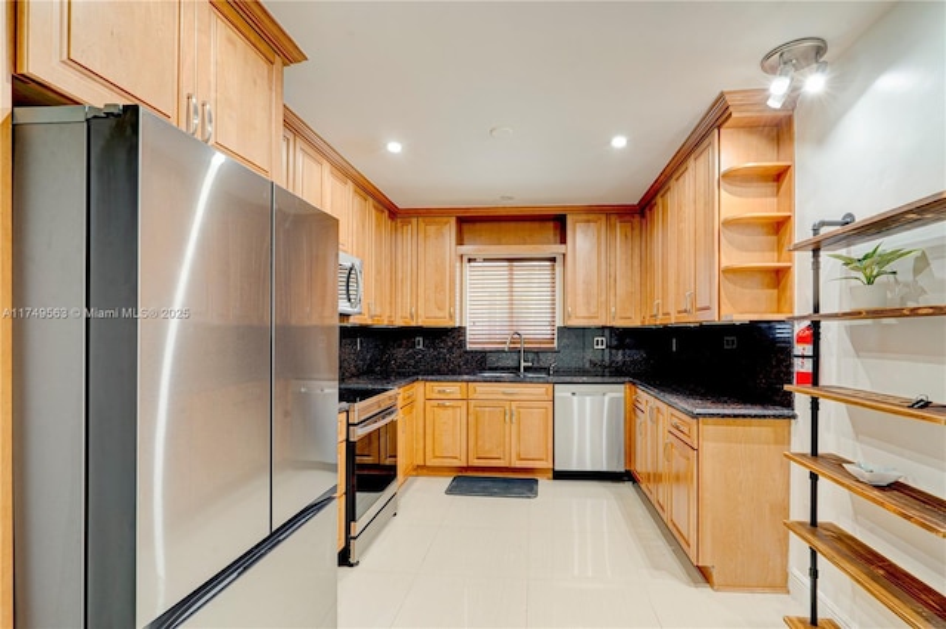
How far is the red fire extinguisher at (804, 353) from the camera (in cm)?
228.7
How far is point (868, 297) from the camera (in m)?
1.813
